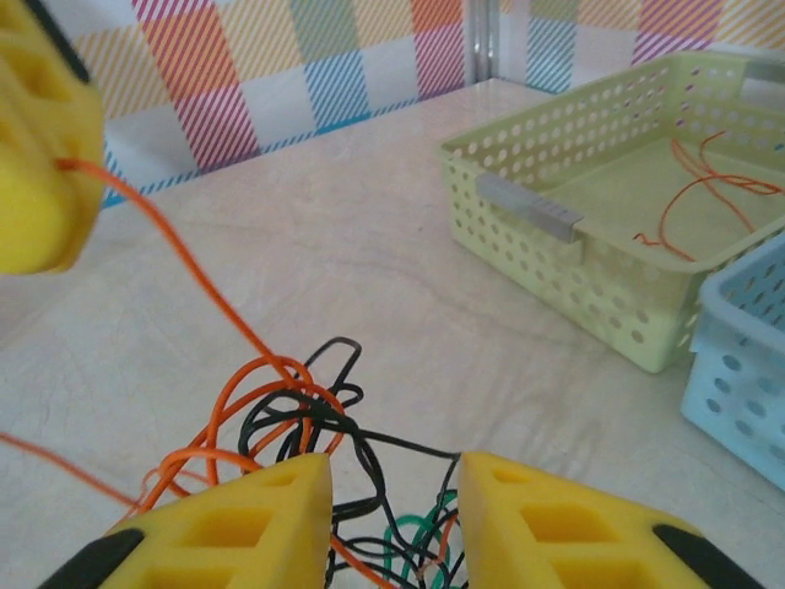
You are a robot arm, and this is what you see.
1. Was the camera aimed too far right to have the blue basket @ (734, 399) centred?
No.
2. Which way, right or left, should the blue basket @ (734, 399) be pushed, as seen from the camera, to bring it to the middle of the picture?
Left.
